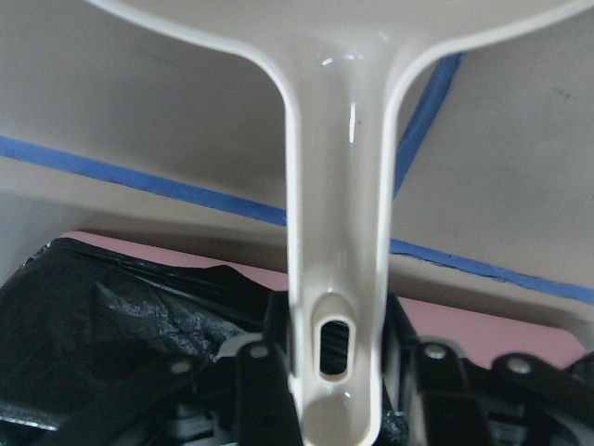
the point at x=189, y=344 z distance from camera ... 19.1 cm
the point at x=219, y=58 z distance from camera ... 17.4 cm
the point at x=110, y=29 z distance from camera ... 16.8 cm
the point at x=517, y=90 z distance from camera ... 18.4 cm
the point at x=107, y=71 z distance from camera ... 17.6 cm
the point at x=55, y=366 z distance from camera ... 17.6 cm
